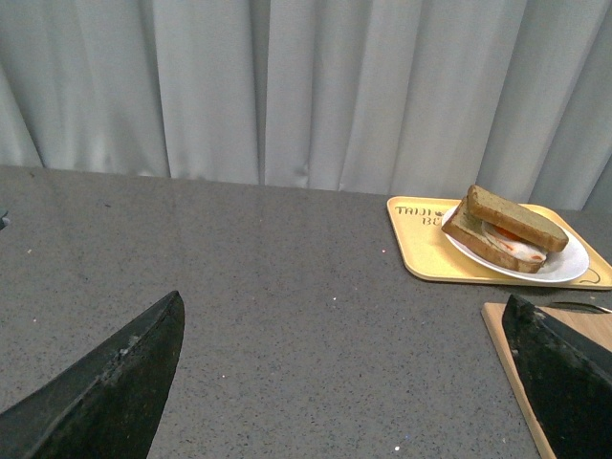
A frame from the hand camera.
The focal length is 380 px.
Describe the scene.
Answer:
A dark, speckled tabletop stands in front of a pale grey curtain. Toward the right, a sandwich sits on a white plate on a yellow tray, with a wooden board partly in view below it. Two dark gripper fingers reach in from the lower left and right edges.
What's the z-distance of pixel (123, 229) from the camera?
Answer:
About 589 millimeters
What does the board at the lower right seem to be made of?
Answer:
Light-colored wood
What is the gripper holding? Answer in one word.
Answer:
Nothing
